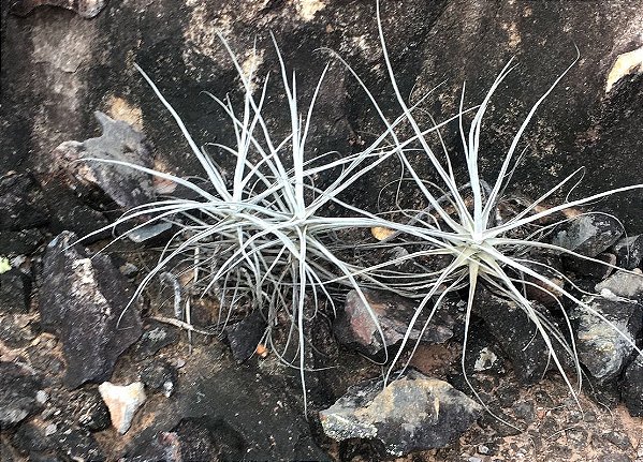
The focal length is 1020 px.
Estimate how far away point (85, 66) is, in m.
1.06
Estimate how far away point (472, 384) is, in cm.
96.2
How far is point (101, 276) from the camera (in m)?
0.96
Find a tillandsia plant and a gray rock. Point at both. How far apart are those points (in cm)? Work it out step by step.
Tillandsia plant: pixel (264, 213), depth ≈ 93.3 cm
Gray rock: pixel (402, 413), depth ≈ 89.4 cm
Offset in the image plane ≈ 21.4 cm
Depth offset = 93.3 - 89.4 = 3.9 cm
Straight-line distance = sqrt(offset in the image plane^2 + depth offset^2) = sqrt(21.4^2 + 3.9^2) = 21.8 cm
